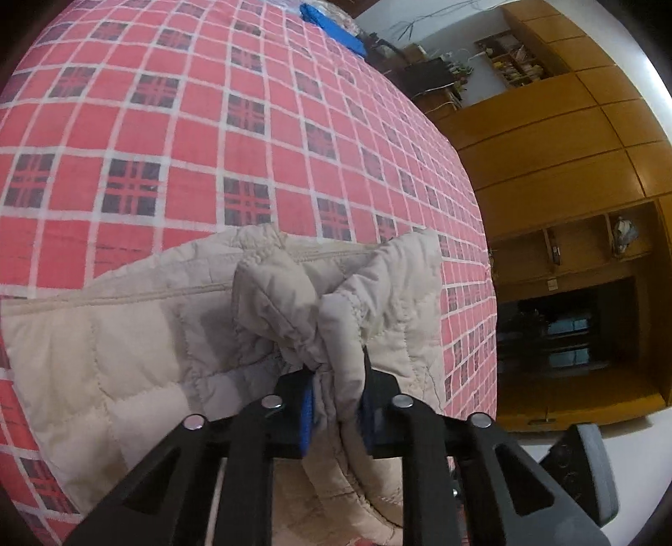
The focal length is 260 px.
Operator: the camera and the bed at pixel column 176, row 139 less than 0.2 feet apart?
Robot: No
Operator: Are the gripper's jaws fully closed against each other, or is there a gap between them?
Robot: There is a gap between them
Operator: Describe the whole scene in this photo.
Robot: A black gripper is over a beige quilted piece of fabric, which is bunched up between its jaws on a red, white and dark bed cover. Behind the bed there is a large wooden cabinet with shelves and a dark screen-like panel, and a bright blue item lies near the far edge of the bed.
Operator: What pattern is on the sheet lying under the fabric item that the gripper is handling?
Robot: A checked pattern
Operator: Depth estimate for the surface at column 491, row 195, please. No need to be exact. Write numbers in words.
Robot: Five feet
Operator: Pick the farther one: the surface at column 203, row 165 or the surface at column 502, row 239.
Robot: The surface at column 502, row 239
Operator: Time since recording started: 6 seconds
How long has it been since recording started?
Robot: 6 seconds
